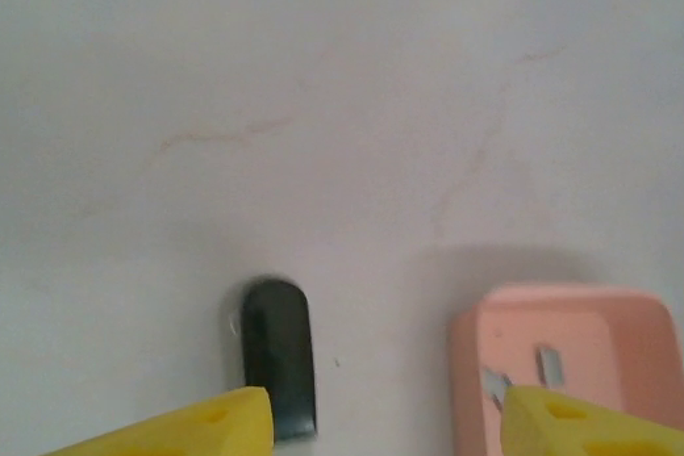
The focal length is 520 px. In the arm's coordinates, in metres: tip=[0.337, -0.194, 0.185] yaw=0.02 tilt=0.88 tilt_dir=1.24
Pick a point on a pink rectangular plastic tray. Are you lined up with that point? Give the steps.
Pink rectangular plastic tray: pixel (612, 335)
Going straight down, the gripper lands at: (247, 413)
Error right in the picture ≈ 0.220 m
Error up in the picture ≈ 0.045 m
Picture right, in the arm's axes = (cos(yaw), sin(yaw)) = (cos(0.02), sin(0.02)) = (1.000, 0.020)
Picture up, in the arm's axes = (-sin(yaw), cos(yaw)) = (-0.020, 1.000)
Move = error right * picture right + error up * picture up = 0.220 * (1.000, 0.020) + 0.045 * (-0.020, 1.000) = (0.219, 0.049) m
Goal = tip + move = (0.337, -0.194) + (0.219, 0.049) = (0.556, -0.145) m
Length of the move = sqrt(0.219^2 + 0.049^2) = 0.224 m
Lined up (within 0.02 m)? 0.224 >= 0.02, so no
